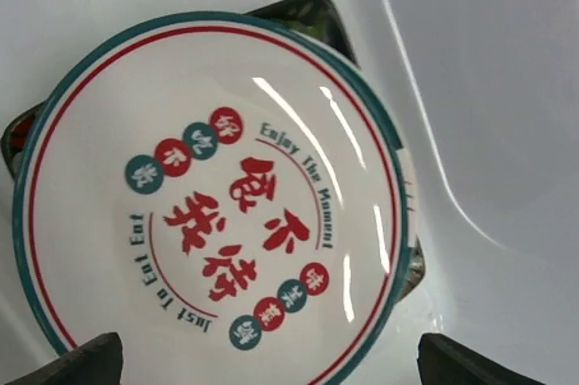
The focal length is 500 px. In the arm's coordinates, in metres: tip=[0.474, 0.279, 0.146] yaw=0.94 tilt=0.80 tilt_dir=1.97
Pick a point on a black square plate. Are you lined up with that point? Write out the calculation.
Black square plate: at (310, 13)
Going straight down, the gripper lands at: (166, 280)
Error right in the image ≈ 0.090 m
Error up in the image ≈ 0.136 m
Image right, in the arm's axes = (cos(yaw), sin(yaw)) = (cos(0.94), sin(0.94)) = (0.590, 0.808)
Image up, in the arm's axes = (-sin(yaw), cos(yaw)) = (-0.808, 0.590)
Move = error right * image right + error up * image up = 0.090 * (0.590, 0.808) + 0.136 * (-0.808, 0.590) = (-0.057, 0.153) m
Goal = tip + move = (0.474, 0.279) + (-0.057, 0.153) = (0.417, 0.432) m
Distance to move = sqrt((-0.057)^2 + 0.153^2) = 0.163 m
Lined up (within 0.02 m)? 0.163 >= 0.02, so no
